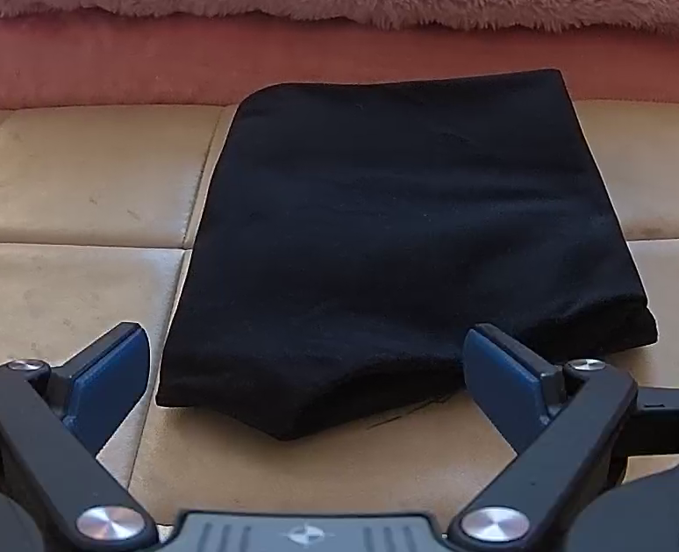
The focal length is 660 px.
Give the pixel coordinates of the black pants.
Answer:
[408, 225]

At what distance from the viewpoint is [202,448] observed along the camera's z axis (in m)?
0.298

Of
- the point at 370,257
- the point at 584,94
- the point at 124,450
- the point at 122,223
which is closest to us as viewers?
the point at 124,450

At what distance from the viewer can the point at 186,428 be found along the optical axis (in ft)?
1.001

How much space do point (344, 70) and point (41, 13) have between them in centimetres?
28.5

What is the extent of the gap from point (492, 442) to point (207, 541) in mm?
257

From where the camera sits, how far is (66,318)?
34.8 cm

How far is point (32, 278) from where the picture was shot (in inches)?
14.50

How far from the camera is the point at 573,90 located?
1.616ft

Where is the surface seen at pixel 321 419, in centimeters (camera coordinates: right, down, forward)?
(-0.8, 6.5, 29.3)

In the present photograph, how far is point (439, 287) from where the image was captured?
0.323 m

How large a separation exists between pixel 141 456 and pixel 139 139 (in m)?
0.255

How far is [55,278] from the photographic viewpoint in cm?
36.9

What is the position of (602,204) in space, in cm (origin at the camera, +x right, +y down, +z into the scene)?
(15.2, -3.7, 35.4)

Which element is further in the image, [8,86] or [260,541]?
[8,86]

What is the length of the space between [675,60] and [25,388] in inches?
22.94

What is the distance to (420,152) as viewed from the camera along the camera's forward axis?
15.42 inches

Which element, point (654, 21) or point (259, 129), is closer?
point (259, 129)
